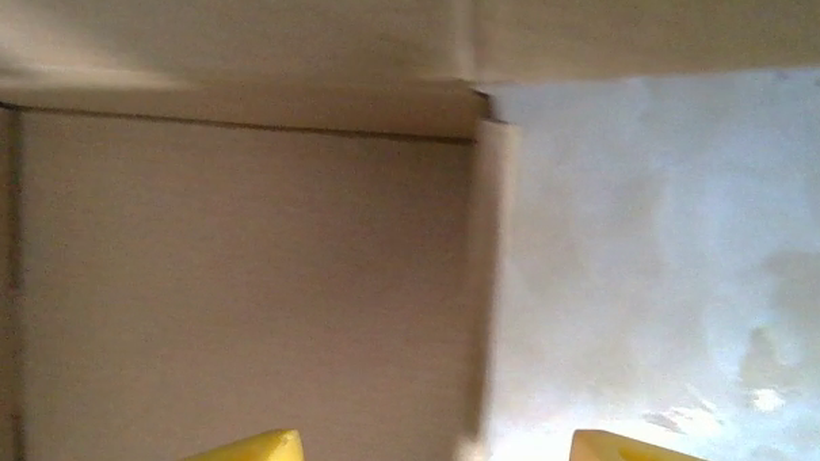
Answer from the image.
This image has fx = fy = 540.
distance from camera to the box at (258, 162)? Roughly 145 mm from the viewpoint.
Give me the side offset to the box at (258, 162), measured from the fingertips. Something like 48 mm to the left.
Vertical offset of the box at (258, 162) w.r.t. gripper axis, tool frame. Just 32 mm up.
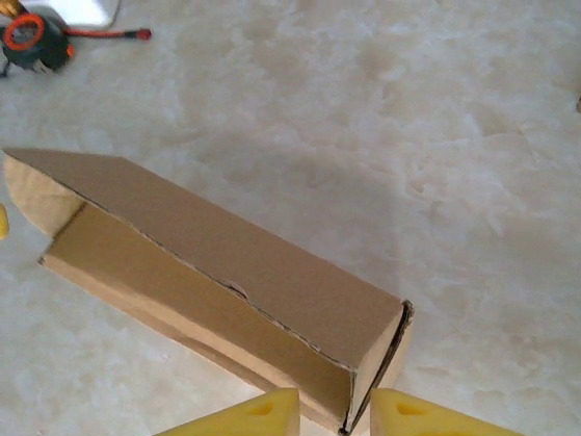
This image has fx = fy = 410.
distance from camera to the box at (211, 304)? Roughly 158 mm from the viewpoint.
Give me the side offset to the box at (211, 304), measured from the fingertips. Something like 47 mm to the left.
